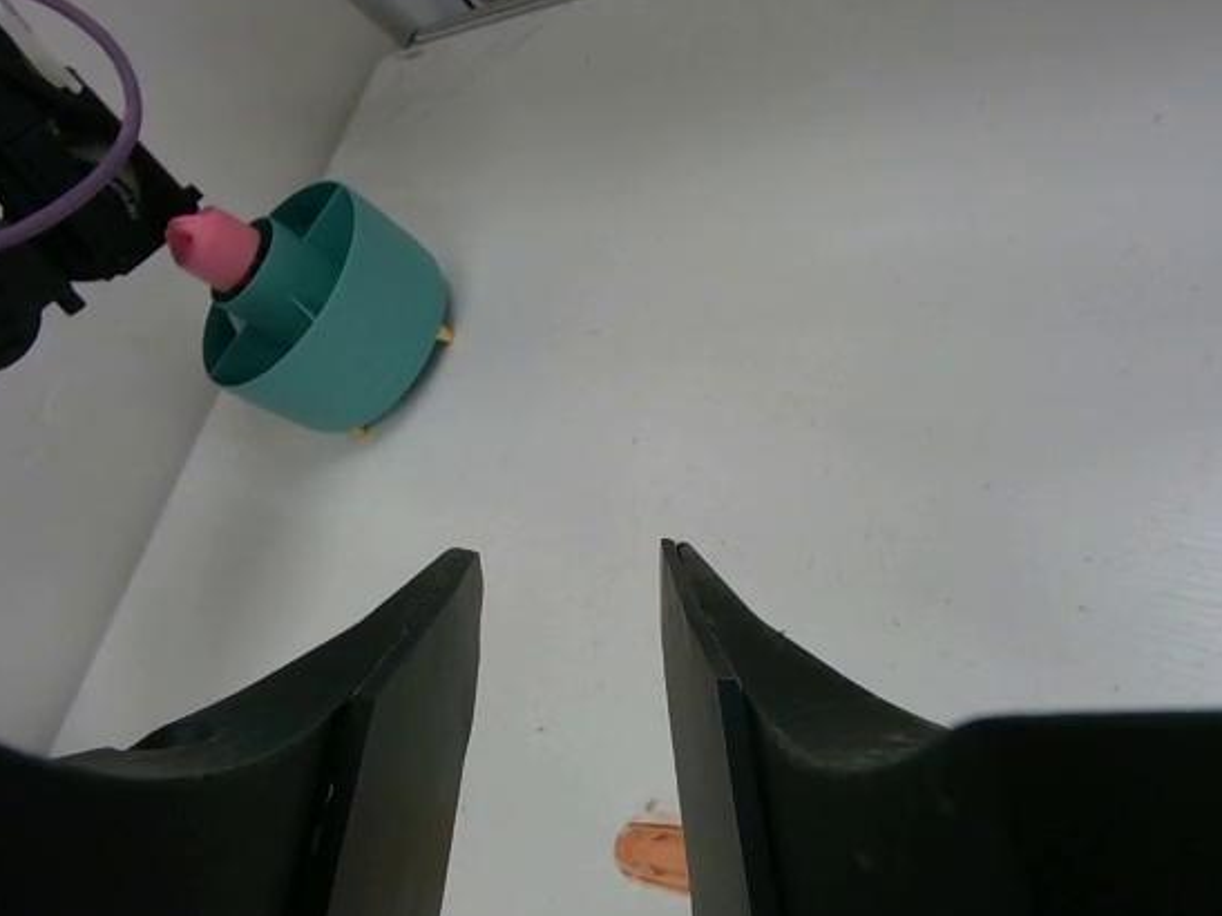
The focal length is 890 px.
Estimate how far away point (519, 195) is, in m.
0.59
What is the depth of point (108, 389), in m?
0.70
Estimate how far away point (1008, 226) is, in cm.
37.0
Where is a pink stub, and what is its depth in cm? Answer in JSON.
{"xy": [211, 244], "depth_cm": 49.4}
